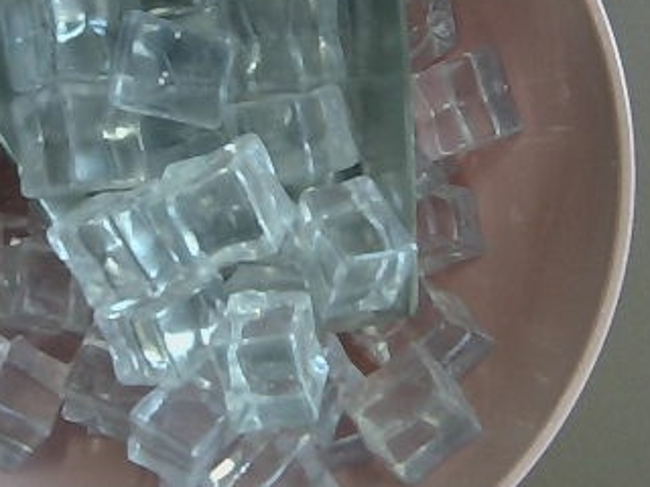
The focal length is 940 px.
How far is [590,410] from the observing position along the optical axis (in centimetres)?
32.0

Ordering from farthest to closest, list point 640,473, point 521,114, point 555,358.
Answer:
point 640,473 → point 521,114 → point 555,358

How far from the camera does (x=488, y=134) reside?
0.820 ft

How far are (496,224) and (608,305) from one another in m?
0.054

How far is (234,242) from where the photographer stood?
204 millimetres

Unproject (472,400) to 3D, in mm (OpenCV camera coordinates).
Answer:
(37, 39, 243)

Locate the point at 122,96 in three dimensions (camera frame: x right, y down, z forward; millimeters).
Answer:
(-44, -32, 201)

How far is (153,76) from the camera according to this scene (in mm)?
199

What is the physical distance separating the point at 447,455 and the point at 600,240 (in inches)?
2.49

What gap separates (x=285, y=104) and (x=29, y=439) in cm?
10.9

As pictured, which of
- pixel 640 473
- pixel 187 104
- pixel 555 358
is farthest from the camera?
pixel 640 473

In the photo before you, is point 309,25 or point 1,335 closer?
point 309,25

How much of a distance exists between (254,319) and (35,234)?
75 millimetres

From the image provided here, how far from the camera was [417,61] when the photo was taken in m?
0.253

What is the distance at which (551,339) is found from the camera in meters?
0.228

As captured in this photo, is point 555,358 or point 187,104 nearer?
point 187,104

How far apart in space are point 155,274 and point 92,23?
5.8 cm

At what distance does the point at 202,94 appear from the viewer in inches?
7.86

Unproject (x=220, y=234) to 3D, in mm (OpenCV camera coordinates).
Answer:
(-23, -2, 204)

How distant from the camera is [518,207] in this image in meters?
0.252

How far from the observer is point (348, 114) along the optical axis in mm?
214

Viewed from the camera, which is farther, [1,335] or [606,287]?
[1,335]

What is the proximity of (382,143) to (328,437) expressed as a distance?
0.075 metres
